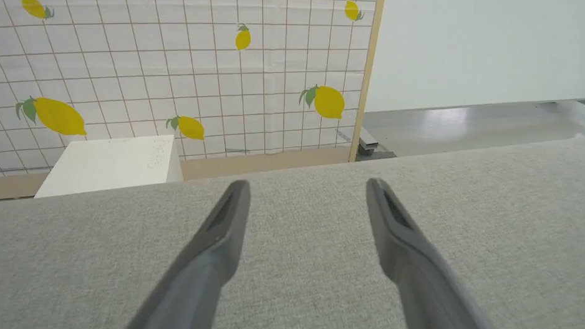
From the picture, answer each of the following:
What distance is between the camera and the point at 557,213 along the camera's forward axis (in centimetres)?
21.1

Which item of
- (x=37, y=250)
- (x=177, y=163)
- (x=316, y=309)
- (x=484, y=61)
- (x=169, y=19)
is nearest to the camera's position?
(x=316, y=309)

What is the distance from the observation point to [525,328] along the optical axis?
13.6 centimetres

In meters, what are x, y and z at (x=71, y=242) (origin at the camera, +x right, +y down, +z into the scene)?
(-0.131, 0.046, 0.178)

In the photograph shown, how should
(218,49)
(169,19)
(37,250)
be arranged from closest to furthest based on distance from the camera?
(37,250) → (169,19) → (218,49)

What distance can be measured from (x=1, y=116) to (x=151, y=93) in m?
0.30

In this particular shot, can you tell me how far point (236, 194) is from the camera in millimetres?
99

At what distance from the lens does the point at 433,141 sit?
108.2 cm

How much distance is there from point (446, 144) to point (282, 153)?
61.1 centimetres

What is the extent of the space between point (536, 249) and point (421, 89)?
97.1 centimetres

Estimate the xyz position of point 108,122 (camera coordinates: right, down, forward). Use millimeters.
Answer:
(-403, -93, 668)

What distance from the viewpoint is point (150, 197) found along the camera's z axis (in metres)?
0.22

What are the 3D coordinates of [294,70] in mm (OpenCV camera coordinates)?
(5, -217, 700)

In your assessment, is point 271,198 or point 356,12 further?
point 356,12

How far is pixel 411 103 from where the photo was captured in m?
1.07

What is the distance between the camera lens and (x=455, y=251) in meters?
0.18

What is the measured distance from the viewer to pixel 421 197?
0.22m

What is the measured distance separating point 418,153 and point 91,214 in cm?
95.0

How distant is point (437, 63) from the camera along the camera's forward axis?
1004mm

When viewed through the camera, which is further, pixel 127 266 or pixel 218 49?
pixel 218 49

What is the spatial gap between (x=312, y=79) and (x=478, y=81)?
731mm

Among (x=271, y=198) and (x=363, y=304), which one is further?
(x=271, y=198)
